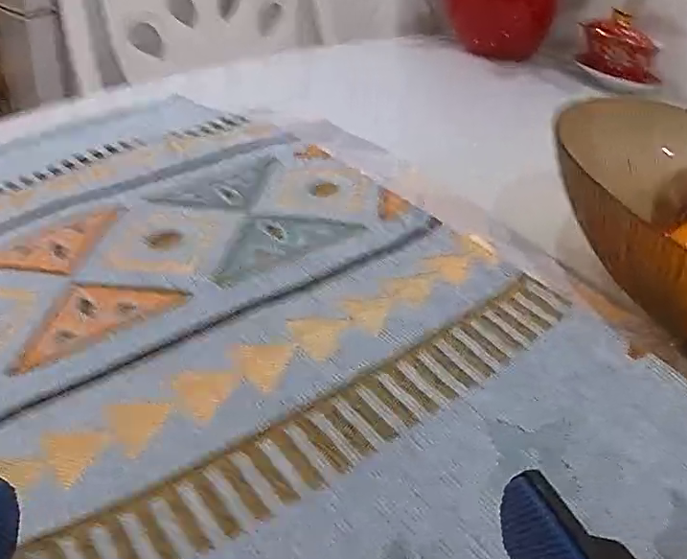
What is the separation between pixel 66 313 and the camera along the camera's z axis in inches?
9.36

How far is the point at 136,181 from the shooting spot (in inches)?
12.92

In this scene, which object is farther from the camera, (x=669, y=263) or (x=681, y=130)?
(x=681, y=130)

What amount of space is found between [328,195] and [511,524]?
0.24 meters

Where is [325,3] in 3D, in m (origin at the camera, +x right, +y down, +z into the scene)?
(-0.015, -0.386, 0.766)

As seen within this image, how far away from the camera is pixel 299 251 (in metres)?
0.28

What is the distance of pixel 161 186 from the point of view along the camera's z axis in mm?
326

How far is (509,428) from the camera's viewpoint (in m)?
0.20

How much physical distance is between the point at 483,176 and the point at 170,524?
0.31m

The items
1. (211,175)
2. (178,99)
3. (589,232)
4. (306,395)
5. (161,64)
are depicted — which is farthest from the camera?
(161,64)

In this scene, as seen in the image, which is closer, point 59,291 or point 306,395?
point 306,395

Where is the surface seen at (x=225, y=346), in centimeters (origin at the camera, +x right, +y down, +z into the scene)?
(-4.6, 2.6, 22.9)

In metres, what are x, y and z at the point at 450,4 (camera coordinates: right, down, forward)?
(0.146, -0.349, 0.692)

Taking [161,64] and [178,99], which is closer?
[178,99]

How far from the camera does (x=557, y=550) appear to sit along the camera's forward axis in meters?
0.09

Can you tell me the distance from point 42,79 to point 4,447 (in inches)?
40.67

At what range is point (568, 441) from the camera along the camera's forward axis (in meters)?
0.20

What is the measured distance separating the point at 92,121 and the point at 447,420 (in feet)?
1.29

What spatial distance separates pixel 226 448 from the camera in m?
0.19

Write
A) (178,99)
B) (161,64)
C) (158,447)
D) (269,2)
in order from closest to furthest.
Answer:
1. (158,447)
2. (178,99)
3. (161,64)
4. (269,2)

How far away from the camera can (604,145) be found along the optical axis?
13.83 inches

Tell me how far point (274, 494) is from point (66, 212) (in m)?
0.21

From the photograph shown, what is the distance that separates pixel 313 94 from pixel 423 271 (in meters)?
0.31
